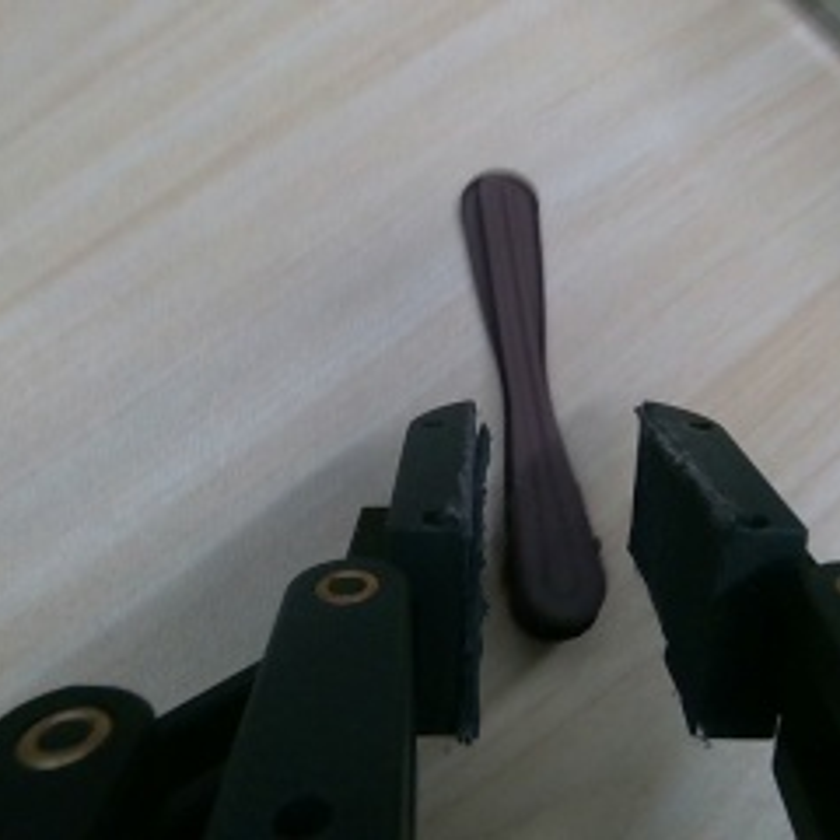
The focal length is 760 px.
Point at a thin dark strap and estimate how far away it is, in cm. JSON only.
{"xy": [558, 582], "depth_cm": 11.9}
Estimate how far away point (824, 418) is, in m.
0.129
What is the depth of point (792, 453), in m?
0.127
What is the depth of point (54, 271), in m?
0.130
